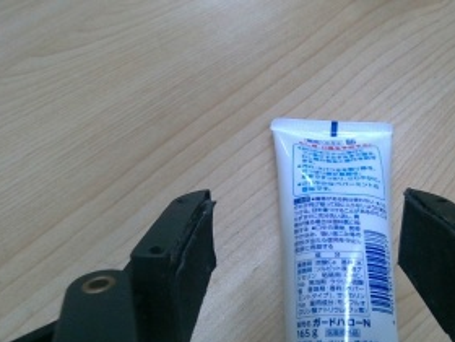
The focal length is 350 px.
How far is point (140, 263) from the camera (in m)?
0.07
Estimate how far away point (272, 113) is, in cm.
19.4
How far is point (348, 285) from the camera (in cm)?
12.8
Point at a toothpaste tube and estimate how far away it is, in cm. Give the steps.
Location: (337, 245)
Endpoints: (285, 256), (390, 252)
Span in pixels = sqrt((390 - 285)^2 + (256 - 252)^2) = 105 px
Real span ≈ 4.2 cm
Depth = focal length * real span / span in pixels = 350 * 4.2 / 105 = 14.0 cm
